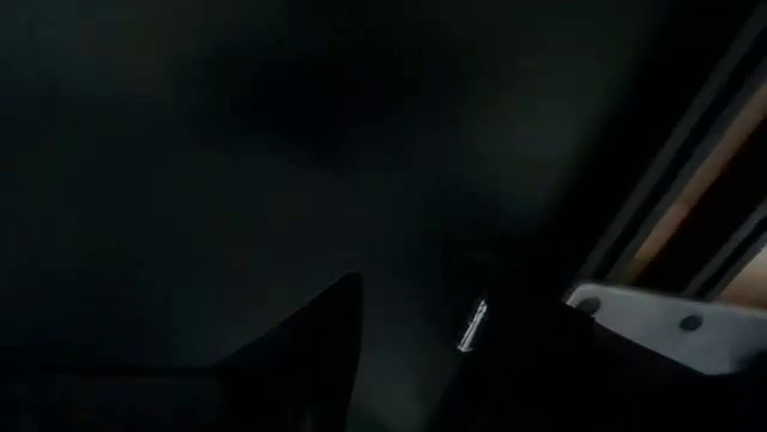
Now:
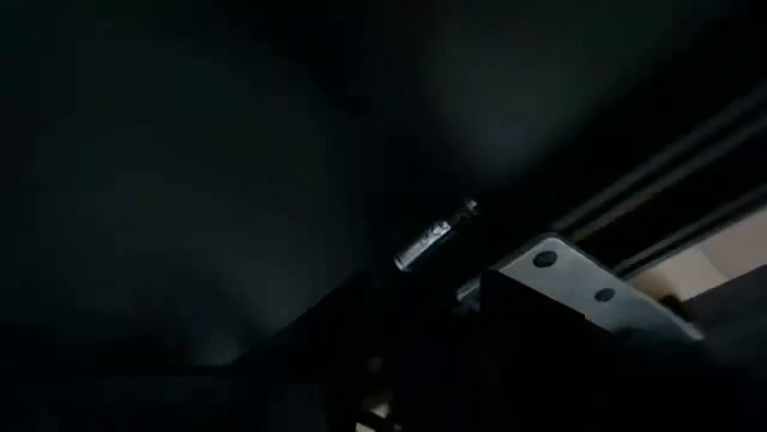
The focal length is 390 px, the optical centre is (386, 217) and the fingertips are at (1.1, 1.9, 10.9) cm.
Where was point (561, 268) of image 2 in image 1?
[612, 310]
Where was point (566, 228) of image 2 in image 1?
[596, 270]
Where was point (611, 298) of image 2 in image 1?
[701, 325]
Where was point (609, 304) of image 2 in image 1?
[701, 332]
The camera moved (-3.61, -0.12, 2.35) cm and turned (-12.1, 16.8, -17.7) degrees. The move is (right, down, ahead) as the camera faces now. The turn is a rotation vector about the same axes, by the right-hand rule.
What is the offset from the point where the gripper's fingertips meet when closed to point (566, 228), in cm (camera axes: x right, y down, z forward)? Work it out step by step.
Match in image 1: (596, 270)
Lens distortion: small
Without the rotation = (596, 270) rotated by (12.1, -16.8, 17.7) degrees = (454, 225)
Shift in x = 454 - 566 = -112 px
Pixels from centre = 454 - 386 = 68 px
Depth = (focal length * move right - pixels from centre * move ahead) / shift = (390 * (-3.61) - 68 * 2.35) / (-112) = (-1407.9 - 159.8) / (-112) = -1567.7 / (-112) = 14.0 cm
Right of the camera = (x - centre x) * depth / focal length = (566 - 386) * 14.0 / 390 = 6.5 cm
Down from the camera = (y - centre y) * depth / focal length = (228 - 217) * 14.0 / 390 = 0.4 cm
From the fingertips = (right, down, depth) - fingertips = (6.5, 0.4, 14.0) - (1.1, 1.9, 10.9) = (5.4, -1.5, 3.1) cm
If I closed now, would that point be between the fingertips? no
